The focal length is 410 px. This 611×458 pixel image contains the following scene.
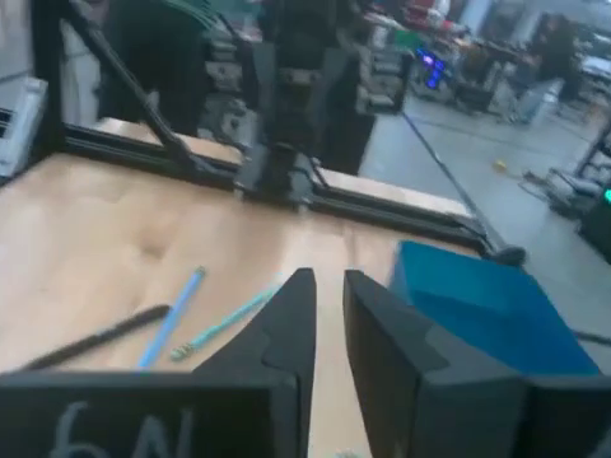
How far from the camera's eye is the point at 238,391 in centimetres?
3.4

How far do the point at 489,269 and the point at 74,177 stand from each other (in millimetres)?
597

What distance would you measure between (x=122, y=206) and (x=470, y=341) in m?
0.48

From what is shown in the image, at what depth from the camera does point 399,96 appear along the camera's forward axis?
0.37 metres

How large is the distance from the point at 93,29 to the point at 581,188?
420.7cm

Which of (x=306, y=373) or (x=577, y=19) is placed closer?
(x=306, y=373)

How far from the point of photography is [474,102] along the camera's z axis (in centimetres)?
518.7

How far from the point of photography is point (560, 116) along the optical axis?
4.83 m

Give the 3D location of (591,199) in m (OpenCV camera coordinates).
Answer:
(2.474, -0.260, 3.604)

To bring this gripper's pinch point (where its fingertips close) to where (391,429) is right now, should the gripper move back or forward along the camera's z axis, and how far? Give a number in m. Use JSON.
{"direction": "back", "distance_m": 0.035}

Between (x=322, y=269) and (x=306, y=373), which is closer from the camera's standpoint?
(x=306, y=373)

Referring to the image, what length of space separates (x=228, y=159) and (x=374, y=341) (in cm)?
69.7

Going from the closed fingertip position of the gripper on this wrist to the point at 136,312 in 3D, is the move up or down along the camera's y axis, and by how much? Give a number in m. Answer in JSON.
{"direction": "down", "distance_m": 0.066}

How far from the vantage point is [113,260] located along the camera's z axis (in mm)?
465

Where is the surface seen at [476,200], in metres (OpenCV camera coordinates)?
(1.378, -0.232, 3.347)

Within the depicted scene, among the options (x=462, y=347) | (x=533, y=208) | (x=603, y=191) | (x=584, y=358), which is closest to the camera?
(x=462, y=347)

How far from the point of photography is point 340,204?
69.6cm

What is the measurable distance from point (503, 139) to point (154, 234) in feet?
17.11

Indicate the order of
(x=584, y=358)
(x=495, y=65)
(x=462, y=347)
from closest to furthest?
1. (x=462, y=347)
2. (x=584, y=358)
3. (x=495, y=65)

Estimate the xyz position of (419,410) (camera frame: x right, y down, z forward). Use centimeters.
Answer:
(1.7, 2.7, 6.1)

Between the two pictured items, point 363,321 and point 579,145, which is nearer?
point 363,321

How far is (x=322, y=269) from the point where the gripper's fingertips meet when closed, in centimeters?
44.7

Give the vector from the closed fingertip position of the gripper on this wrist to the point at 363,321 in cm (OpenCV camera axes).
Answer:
(0.5, 0.2, -2.1)

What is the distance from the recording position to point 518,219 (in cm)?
322.2

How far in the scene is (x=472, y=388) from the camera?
0.05 metres

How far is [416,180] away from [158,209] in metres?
3.08

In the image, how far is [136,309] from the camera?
412 millimetres
